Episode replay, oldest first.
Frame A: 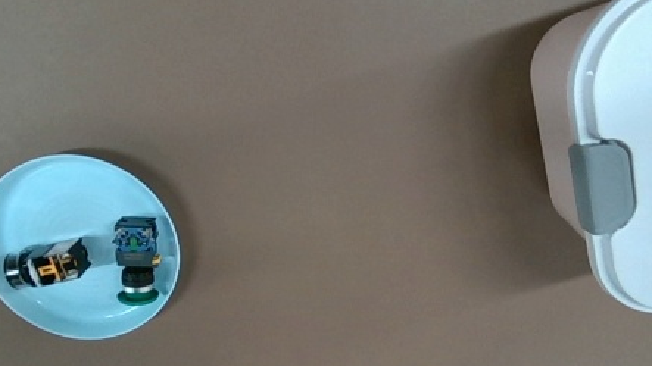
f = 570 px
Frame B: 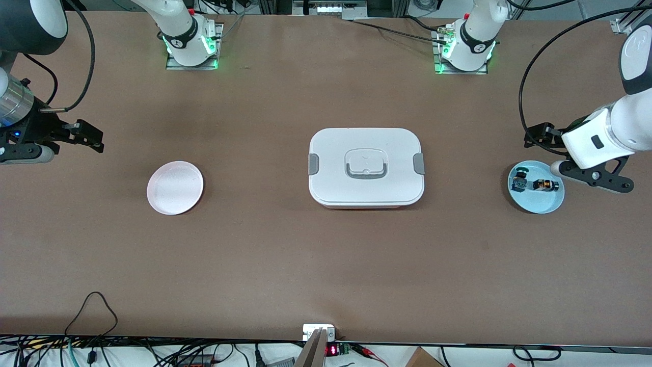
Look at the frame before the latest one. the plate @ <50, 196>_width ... 185mm
